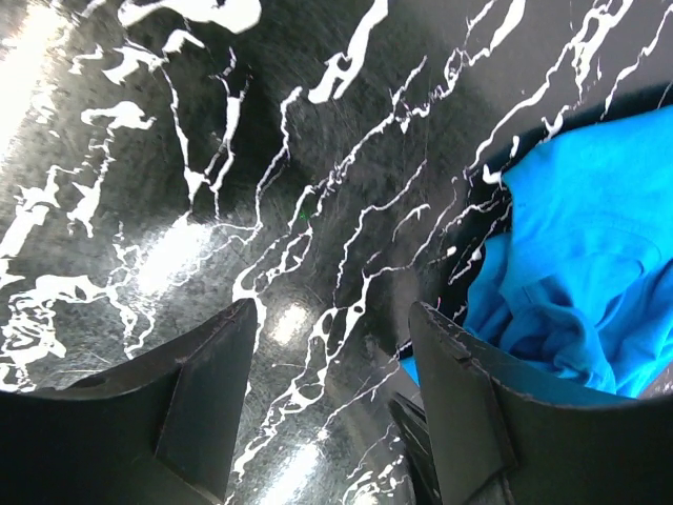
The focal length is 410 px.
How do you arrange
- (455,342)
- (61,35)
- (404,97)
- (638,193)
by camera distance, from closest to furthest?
(455,342)
(61,35)
(404,97)
(638,193)

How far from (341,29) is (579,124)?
15.9 cm

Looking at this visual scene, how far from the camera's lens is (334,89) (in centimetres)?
17.8

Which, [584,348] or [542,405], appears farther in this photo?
[584,348]

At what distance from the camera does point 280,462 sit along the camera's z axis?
0.272 m

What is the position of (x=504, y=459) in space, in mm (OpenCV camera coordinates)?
(28, 34, 68)

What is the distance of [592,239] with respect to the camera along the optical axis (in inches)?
9.46

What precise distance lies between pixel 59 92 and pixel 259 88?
7.1cm

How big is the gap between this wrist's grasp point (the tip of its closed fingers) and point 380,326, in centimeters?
10.8

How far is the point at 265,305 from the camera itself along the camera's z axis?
8.40 inches

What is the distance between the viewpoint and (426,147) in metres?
0.207

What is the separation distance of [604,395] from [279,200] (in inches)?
5.92

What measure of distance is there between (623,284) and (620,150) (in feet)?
0.307

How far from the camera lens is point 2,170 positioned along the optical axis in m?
0.146

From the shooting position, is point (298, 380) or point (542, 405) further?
point (298, 380)

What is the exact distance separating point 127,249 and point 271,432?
14.8cm

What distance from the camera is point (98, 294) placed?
0.179 metres

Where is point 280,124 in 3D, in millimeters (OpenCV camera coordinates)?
(-25, -57, 176)

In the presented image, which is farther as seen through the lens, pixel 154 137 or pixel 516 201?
pixel 516 201

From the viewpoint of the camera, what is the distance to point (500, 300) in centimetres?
26.2

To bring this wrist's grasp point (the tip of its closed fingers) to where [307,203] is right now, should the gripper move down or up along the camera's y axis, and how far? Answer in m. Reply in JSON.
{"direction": "up", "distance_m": 0.045}

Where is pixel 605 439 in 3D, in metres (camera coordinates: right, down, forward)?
(0.032, 0.022, 0.048)

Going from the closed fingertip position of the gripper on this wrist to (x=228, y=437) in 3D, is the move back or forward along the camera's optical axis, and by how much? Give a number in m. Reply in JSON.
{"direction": "back", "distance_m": 0.035}

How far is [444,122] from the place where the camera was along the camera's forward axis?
0.672 ft

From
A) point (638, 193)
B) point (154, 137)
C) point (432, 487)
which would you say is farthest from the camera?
point (638, 193)

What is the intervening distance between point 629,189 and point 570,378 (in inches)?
4.63

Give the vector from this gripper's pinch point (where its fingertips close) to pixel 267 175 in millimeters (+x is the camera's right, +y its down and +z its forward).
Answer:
(-30, -56, 34)
